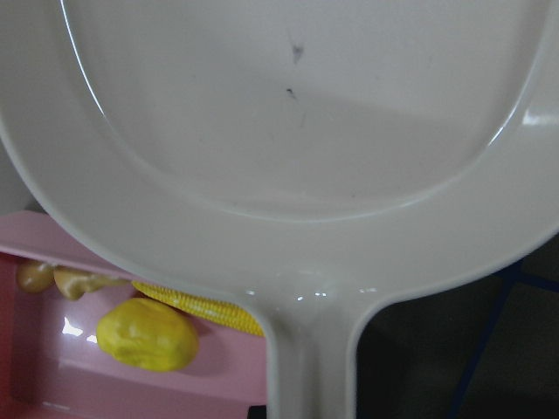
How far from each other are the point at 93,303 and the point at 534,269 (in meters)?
0.438

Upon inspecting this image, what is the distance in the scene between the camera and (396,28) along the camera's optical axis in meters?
0.161

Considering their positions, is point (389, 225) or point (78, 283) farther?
point (78, 283)

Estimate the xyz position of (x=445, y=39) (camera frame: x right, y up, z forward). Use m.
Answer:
(0.066, 0.069, 0.163)

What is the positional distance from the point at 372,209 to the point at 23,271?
36.2cm

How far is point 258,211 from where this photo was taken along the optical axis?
0.172m

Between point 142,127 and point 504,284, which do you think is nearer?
point 142,127

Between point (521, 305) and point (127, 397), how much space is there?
420 millimetres

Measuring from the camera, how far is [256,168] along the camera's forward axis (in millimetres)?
171

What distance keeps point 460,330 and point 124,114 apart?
382 millimetres

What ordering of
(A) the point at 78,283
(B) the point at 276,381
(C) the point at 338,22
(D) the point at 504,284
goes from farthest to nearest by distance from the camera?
(D) the point at 504,284, (A) the point at 78,283, (C) the point at 338,22, (B) the point at 276,381

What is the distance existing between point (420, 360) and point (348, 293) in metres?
0.318

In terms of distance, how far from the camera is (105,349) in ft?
1.203

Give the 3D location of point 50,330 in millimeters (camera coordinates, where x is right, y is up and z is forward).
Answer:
(-239, -123, 421)

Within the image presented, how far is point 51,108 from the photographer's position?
0.541ft

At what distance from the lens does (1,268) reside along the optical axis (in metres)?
0.391

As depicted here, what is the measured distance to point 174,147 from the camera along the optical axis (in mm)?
170

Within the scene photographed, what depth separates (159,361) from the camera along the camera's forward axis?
37.0 cm

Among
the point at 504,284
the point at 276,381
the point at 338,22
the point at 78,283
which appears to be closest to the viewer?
the point at 276,381

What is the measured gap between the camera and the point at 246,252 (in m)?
0.165

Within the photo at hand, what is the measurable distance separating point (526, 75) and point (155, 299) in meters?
0.340

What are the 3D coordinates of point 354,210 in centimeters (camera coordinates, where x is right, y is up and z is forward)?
(3.1, 0.0, 17.2)

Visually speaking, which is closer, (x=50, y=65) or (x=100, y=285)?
(x=50, y=65)
